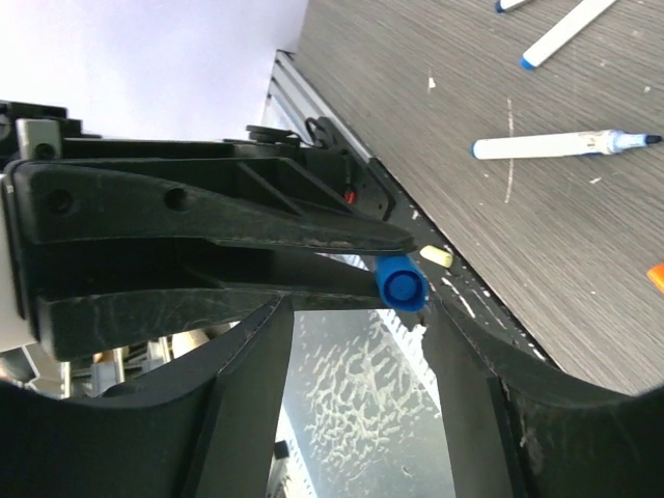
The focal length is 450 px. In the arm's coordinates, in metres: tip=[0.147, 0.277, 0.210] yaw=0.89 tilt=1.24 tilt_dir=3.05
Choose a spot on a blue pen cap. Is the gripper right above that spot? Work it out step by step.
Blue pen cap: pixel (402, 284)
Going straight down, the gripper lands at: (655, 290)
Gap right in the picture ~ 0.010 m, after correcting for the viewing angle (in raw pixels, the point is left of the landing spot)
Gap up in the picture ~ 0.008 m
Picture right, in the arm's axes = (cos(yaw), sin(yaw)) = (cos(0.89), sin(0.89)) = (0.629, 0.777)
Picture up, in the arm's axes = (-sin(yaw), cos(yaw)) = (-0.777, 0.629)
Move = gap right * picture right + gap up * picture up = 0.010 * (0.629, 0.777) + 0.008 * (-0.777, 0.629) = (0.000, 0.013) m
Goal = tip + move = (0.147, 0.277) + (0.000, 0.013) = (0.147, 0.290) m
Distance to move = sqrt(0.000**2 + 0.013**2) = 0.013 m
Lined up (within 0.02 m)? 0.013 < 0.02, so yes
